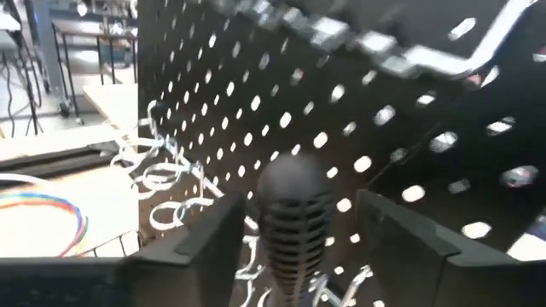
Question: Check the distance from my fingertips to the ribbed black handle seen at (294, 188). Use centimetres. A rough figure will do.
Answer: 3 centimetres

